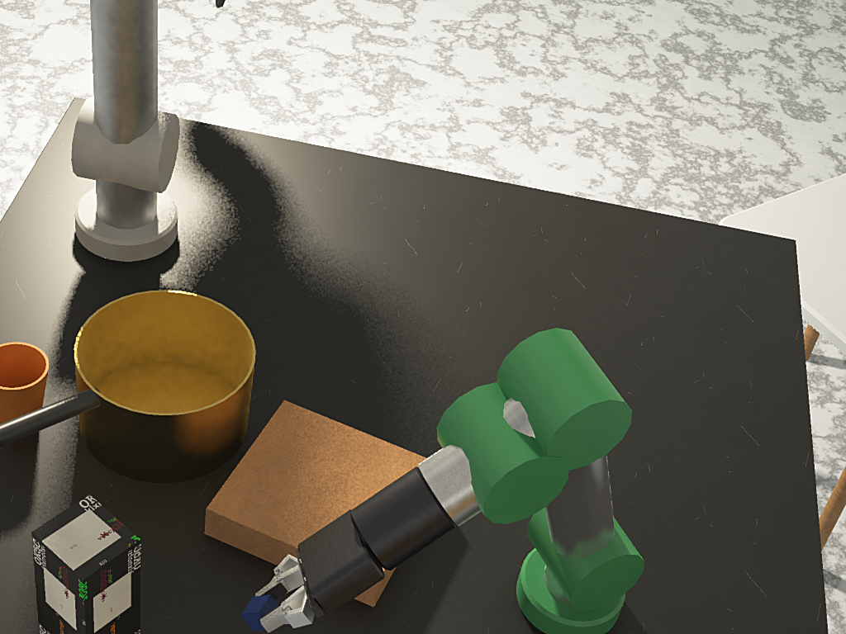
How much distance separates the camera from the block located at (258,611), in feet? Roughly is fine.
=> Close to 4 feet.
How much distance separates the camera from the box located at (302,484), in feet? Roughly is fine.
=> Close to 5 feet.
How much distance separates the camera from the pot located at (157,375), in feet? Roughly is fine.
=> Close to 6 feet.
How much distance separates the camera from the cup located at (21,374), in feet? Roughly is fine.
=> Close to 5 feet.
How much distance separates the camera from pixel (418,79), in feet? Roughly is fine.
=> Close to 11 feet.
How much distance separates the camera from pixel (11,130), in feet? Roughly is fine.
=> Close to 10 feet.
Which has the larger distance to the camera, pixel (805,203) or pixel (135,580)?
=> Pixel (805,203) is deeper.
